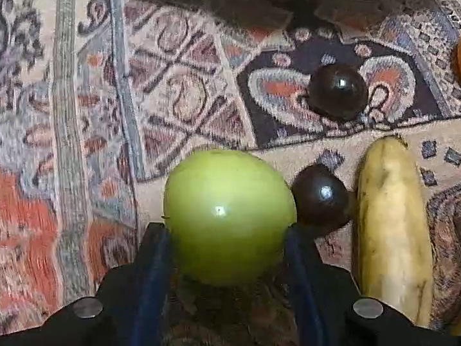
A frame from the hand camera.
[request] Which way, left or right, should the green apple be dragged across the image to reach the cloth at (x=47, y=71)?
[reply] Left
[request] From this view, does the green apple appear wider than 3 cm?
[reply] Yes
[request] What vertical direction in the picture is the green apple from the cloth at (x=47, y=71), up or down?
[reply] Down
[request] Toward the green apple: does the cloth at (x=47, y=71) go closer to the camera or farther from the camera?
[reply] Closer
